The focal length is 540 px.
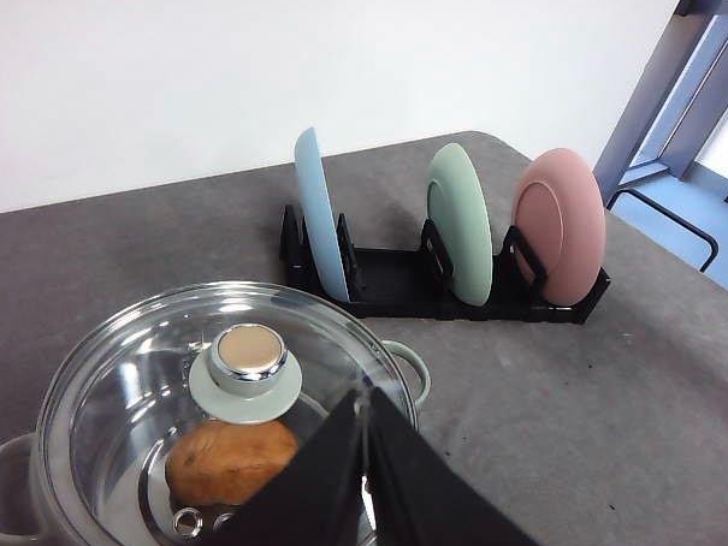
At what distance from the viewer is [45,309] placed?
57.9cm

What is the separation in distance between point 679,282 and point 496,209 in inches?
12.20

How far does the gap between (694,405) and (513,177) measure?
0.526m

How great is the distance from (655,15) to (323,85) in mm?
970

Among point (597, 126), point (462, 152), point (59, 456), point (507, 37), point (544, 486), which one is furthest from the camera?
point (597, 126)

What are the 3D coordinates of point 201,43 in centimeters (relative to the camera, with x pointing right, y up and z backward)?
(-20.8, 29.4, -70.8)

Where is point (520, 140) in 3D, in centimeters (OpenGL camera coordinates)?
(38.0, 32.3, -132.5)

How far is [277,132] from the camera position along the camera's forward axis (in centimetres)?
87.2

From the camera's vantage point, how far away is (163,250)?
0.685 m

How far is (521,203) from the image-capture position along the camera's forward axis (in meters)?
0.736

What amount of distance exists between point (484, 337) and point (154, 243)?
43.1 cm

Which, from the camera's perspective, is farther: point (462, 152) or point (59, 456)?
point (462, 152)

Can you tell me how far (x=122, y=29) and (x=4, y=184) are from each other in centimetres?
23.5

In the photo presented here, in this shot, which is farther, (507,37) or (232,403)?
(507,37)

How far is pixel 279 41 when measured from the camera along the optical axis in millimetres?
771

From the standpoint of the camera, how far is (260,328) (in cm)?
35.2

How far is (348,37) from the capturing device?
835 mm

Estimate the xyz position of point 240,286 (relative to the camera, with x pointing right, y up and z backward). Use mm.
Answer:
(-104, -12, -461)

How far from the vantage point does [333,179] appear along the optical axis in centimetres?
90.6

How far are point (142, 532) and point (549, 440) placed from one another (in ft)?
1.305

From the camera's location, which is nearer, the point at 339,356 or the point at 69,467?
the point at 69,467

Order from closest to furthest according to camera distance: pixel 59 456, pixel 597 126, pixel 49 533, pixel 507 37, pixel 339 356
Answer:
pixel 49 533, pixel 59 456, pixel 339 356, pixel 507 37, pixel 597 126

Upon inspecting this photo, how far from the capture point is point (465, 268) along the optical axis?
626mm
